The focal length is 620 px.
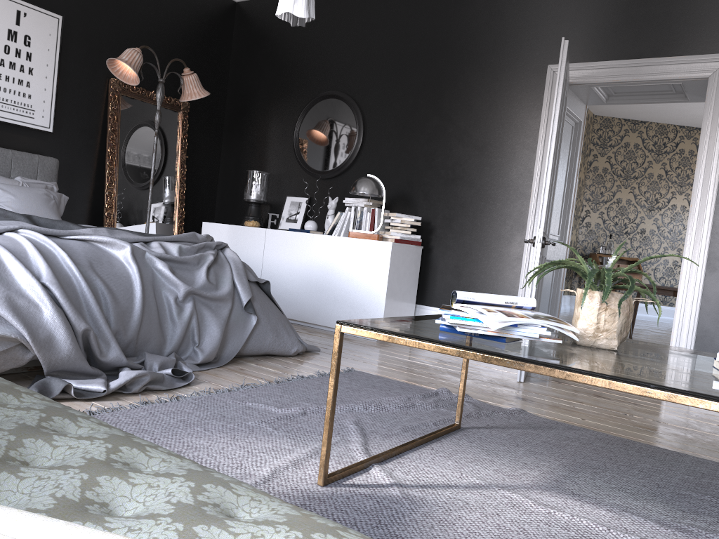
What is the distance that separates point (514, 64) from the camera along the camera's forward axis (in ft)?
18.0

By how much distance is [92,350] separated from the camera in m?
3.04

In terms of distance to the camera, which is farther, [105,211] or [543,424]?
[105,211]

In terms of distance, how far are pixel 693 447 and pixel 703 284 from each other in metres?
1.89

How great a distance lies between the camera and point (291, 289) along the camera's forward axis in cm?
600

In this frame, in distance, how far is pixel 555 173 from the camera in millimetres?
4691

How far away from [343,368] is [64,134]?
12.3ft

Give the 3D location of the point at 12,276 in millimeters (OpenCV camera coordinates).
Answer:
(-1633, -27, 2927)

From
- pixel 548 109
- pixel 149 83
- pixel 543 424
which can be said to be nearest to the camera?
pixel 543 424

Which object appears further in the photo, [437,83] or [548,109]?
[437,83]

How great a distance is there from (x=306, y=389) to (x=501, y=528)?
1.68m

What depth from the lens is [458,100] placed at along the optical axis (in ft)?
18.9

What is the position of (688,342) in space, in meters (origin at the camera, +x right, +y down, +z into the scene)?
(2.46, 0.45, 4.66)

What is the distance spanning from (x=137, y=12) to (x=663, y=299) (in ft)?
35.4

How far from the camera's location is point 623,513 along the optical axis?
2.15 m

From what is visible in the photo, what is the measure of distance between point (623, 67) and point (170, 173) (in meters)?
4.59

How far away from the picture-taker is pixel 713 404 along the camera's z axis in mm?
1448

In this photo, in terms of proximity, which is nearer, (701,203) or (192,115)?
(701,203)

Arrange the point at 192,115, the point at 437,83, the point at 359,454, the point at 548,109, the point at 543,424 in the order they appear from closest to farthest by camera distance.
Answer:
the point at 359,454, the point at 543,424, the point at 548,109, the point at 437,83, the point at 192,115

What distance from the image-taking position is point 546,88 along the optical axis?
5.29 metres

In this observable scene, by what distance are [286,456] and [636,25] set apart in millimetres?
4472

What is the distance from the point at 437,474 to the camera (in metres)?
2.32

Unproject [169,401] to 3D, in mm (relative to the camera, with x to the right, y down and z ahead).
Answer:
(-876, 553, 2870)
